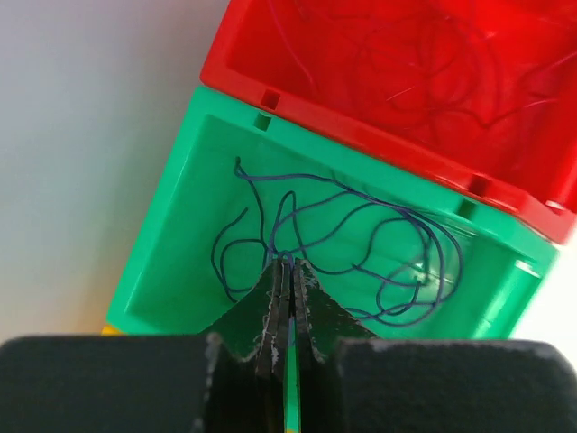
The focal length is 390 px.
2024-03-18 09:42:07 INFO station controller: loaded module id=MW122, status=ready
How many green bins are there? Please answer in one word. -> One
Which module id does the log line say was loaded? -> The log line says module MW122 was loaded.
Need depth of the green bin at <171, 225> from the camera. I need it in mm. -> Approximately 185 mm
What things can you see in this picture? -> I can see a green bin and a red bin with thin wires in them, and a dark gripper at the bottom edge.
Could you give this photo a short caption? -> Gripper reaching into a bin of wires
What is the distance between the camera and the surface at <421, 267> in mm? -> Approximately 221 mm
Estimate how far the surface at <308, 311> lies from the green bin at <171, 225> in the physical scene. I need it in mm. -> Approximately 113 mm
